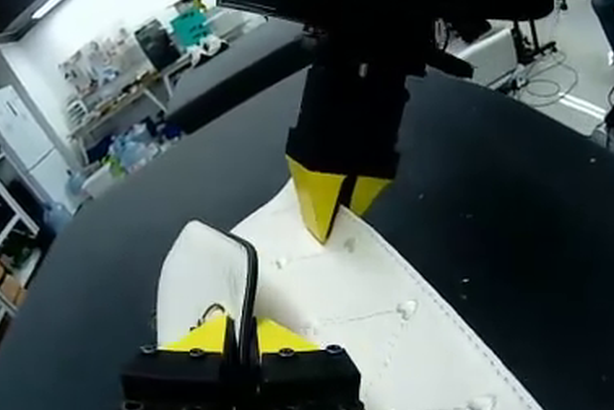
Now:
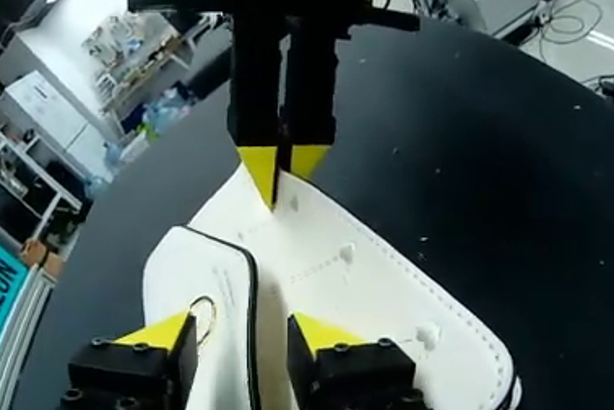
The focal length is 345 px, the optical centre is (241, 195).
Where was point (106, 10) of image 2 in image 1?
[88, 35]
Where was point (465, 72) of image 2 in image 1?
[482, 125]
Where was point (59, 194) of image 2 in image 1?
[17, 215]
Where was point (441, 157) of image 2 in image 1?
[469, 203]
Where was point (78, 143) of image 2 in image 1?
[42, 167]
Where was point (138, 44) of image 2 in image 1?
[114, 75]
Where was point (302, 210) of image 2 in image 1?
[358, 253]
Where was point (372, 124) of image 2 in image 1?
hidden
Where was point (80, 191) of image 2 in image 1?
[39, 215]
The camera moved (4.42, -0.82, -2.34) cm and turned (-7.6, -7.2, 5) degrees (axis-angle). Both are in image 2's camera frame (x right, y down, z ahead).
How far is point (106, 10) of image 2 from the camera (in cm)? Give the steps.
Same point in image 1: (88, 35)
Lens distortion: too large to triangulate
Depth by eye ≈ 419.3 cm
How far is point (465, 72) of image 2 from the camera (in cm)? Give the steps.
Same point in image 1: (482, 125)
Lens distortion: too large to triangulate
Depth by eye ≈ 22.0 cm
